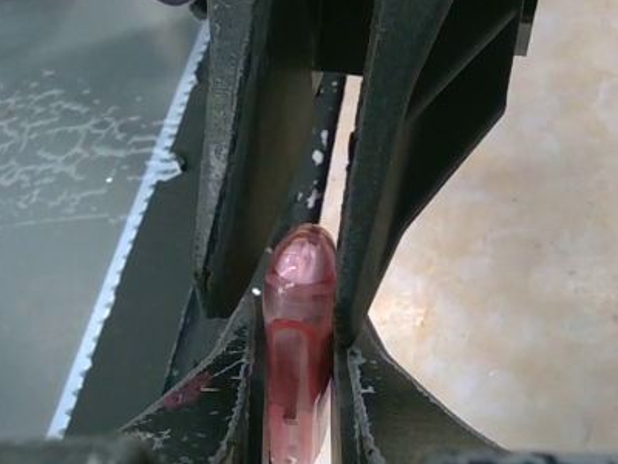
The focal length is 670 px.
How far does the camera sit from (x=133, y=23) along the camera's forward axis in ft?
1.89

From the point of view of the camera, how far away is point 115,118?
1.649 feet

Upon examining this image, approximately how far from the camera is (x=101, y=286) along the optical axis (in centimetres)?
40.7

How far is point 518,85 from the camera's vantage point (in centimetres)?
38.7

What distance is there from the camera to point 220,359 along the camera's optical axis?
10.7 cm

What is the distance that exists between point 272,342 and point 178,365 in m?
0.26

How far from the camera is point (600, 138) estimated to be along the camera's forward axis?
0.35 m

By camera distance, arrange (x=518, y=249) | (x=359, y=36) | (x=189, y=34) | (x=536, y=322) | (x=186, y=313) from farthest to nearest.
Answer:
(x=189, y=34)
(x=186, y=313)
(x=518, y=249)
(x=536, y=322)
(x=359, y=36)

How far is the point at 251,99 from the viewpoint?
10.9 cm

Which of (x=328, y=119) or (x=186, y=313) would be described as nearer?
(x=186, y=313)

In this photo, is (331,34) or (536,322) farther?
(536,322)

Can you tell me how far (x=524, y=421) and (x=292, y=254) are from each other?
209 millimetres

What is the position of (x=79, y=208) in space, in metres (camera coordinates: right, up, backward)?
(-0.155, 0.016, -0.456)

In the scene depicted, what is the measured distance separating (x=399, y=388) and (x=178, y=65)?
0.46m

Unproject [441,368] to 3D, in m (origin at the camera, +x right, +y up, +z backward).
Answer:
(0.061, -0.063, -0.306)

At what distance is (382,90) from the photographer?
0.10m

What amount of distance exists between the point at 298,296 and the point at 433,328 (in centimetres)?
22.4

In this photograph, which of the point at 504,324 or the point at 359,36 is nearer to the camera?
the point at 359,36

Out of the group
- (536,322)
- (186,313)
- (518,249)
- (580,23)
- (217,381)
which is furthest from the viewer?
(580,23)

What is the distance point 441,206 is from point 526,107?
0.08 metres

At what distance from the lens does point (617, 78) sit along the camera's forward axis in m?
0.36

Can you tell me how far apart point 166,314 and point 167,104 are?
181mm

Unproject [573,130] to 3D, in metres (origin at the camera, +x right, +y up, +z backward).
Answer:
(0.143, 0.055, -0.355)
